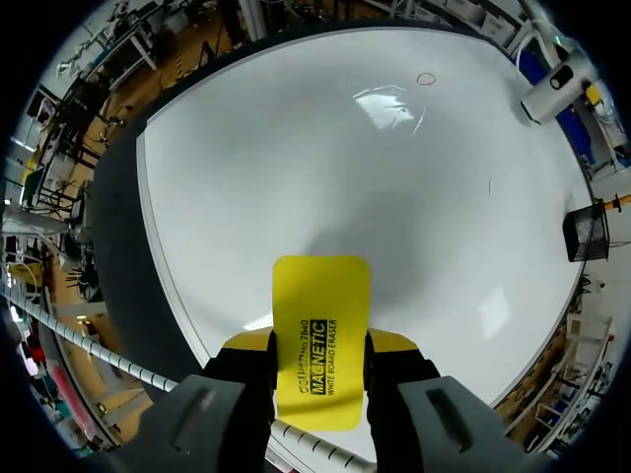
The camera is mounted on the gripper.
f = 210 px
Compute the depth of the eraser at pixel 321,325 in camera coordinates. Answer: I'd estimate 8.9 cm.
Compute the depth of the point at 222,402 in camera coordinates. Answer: I'd estimate 4.2 cm.
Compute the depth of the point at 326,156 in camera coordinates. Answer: I'd estimate 17.0 cm.
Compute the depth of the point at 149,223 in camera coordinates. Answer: I'd estimate 16.8 cm.
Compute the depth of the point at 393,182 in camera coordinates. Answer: I'd estimate 16.6 cm.
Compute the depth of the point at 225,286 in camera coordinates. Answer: I'd estimate 15.9 cm.
